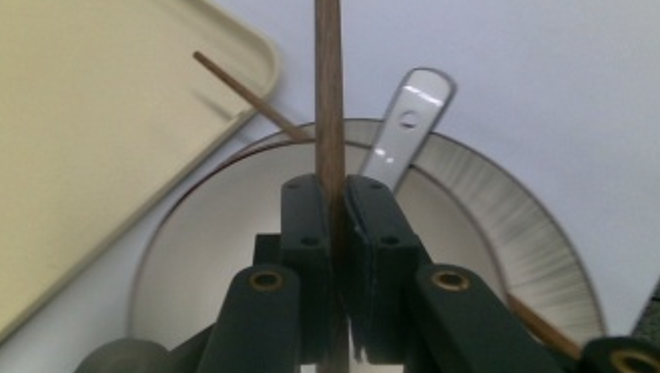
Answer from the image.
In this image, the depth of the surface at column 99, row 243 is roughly 207 millimetres.
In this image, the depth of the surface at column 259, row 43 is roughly 264 millimetres.
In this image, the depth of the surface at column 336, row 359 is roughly 88 millimetres.
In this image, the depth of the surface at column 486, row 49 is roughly 275 millimetres.
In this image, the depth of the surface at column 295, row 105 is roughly 253 millimetres.
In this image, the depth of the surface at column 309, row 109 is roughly 252 millimetres.
